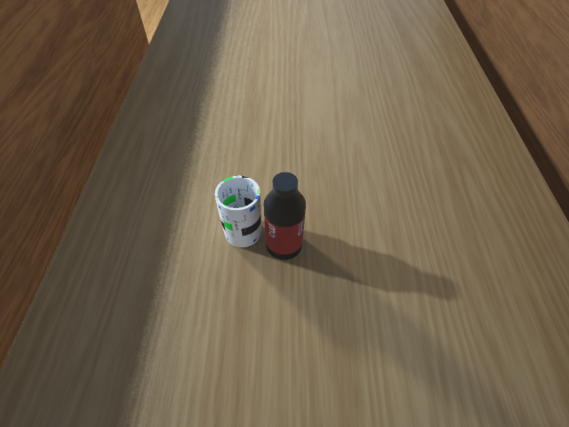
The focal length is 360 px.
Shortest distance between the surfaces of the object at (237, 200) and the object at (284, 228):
0.01 m
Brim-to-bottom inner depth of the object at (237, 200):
0.09 m
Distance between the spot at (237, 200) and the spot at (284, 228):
0.11 m
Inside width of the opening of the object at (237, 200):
0.05 m
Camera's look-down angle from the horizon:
53 deg
